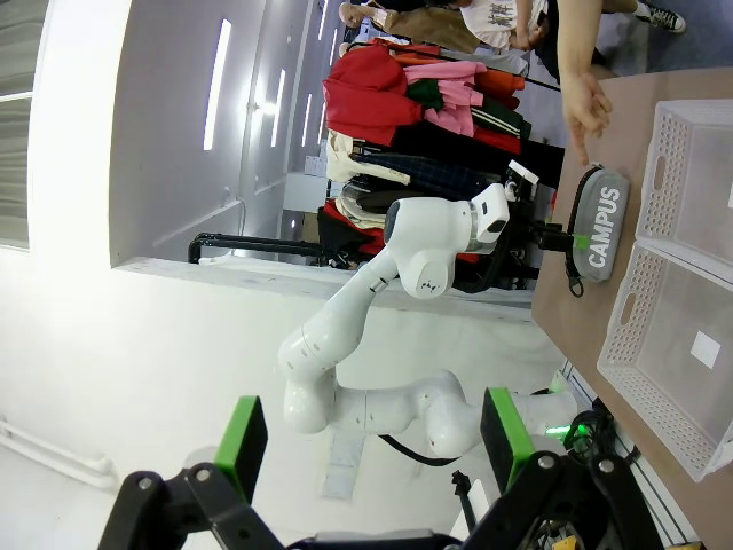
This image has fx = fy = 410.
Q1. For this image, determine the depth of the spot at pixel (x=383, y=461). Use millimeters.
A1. ~2214 mm

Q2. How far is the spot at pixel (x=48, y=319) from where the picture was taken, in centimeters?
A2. ~184.9 cm

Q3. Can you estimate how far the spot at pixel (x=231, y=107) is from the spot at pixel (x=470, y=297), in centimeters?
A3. ~255.5 cm

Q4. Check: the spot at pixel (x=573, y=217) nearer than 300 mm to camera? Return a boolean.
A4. false

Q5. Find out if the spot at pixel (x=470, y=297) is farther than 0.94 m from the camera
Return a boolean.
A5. true

